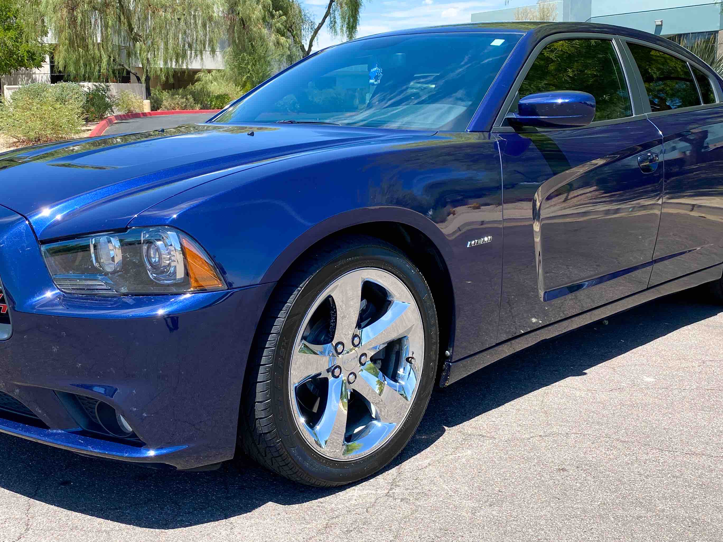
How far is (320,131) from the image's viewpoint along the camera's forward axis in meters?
3.37

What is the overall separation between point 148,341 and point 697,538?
178 cm

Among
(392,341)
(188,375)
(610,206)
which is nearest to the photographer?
(188,375)

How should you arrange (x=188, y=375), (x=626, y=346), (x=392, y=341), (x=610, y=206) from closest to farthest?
1. (x=188, y=375)
2. (x=392, y=341)
3. (x=610, y=206)
4. (x=626, y=346)

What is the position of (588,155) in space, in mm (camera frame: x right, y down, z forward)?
(1018, -522, 3717)

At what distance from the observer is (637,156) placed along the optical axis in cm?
398

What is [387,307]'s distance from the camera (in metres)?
2.97

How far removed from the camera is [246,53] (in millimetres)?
35673

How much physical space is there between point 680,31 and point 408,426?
33982mm

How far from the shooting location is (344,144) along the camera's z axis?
120 inches

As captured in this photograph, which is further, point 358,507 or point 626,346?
point 626,346

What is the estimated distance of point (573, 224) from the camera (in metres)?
3.59

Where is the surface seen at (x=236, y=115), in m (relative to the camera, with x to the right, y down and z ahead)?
(-0.64, -0.79, 4.16)

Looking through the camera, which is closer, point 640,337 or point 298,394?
point 298,394

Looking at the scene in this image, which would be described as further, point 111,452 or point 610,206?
point 610,206

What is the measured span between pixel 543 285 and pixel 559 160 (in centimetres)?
55

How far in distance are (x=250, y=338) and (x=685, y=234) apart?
279cm

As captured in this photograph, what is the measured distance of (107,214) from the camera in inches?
96.2

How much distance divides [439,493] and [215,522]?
760mm

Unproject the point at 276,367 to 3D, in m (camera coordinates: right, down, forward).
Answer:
(-0.27, 0.30, 2.59)

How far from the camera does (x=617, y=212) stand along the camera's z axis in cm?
384

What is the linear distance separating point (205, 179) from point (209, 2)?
113 ft

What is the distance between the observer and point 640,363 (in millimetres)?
4277
